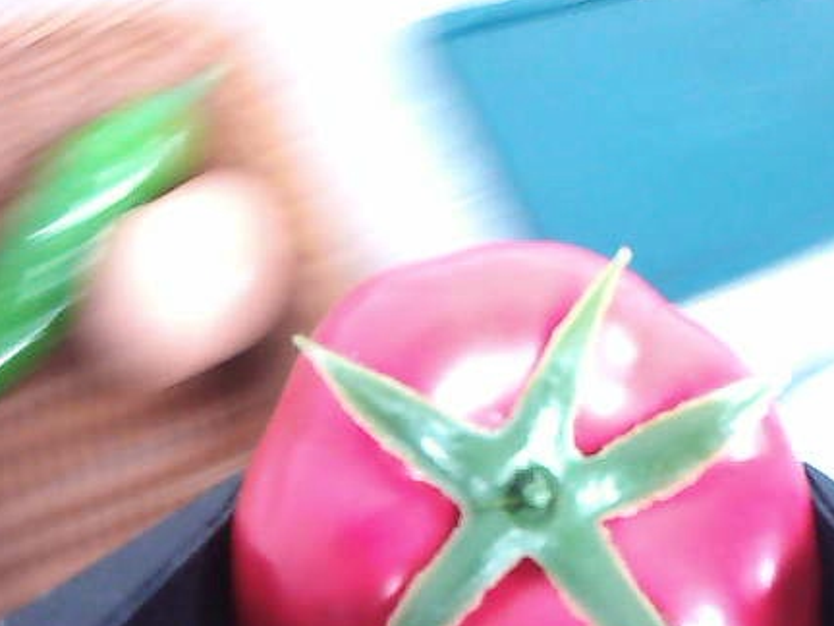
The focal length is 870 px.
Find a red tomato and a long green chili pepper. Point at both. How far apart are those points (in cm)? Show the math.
Red tomato: at (340, 522), depth ≈ 8.6 cm
Long green chili pepper: at (134, 153), depth ≈ 27.9 cm
Gap across the image ≈ 12.4 cm
Depth gap = 27.9 − 8.6 = 19.3 cm
Straight-line distance = √(gap across the image² + depth gap²) = √(12.4² + 19.3²) = 22.9 cm
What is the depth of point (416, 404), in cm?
8.7
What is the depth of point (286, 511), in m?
0.090
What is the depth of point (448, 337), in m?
0.094
